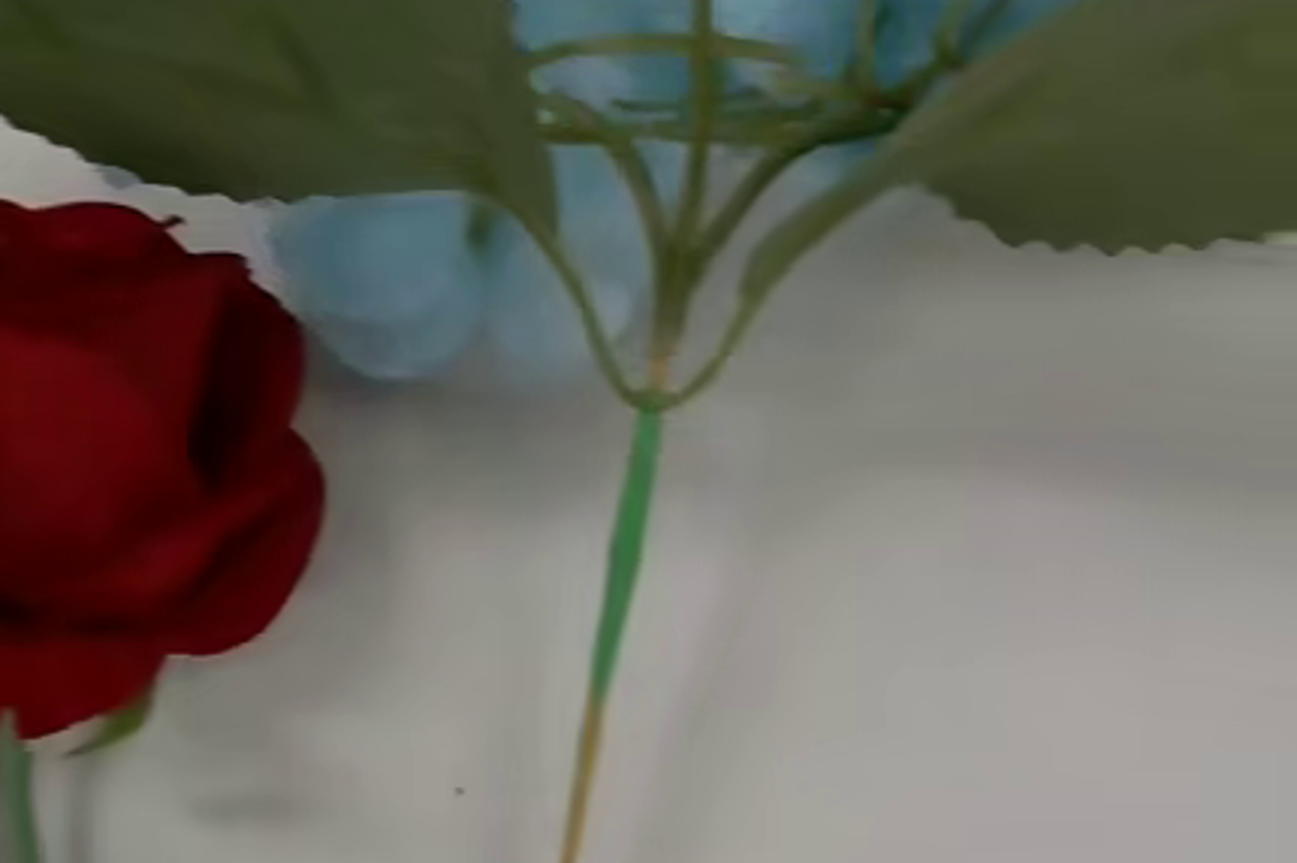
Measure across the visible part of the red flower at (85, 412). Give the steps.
Real size ~ 7.8 cm
Endpoints: (85, 206), (85, 716)
Size in the image = 716 - 206 = 510 px
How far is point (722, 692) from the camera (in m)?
0.196
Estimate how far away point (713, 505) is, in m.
0.198
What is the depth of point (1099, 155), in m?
0.154
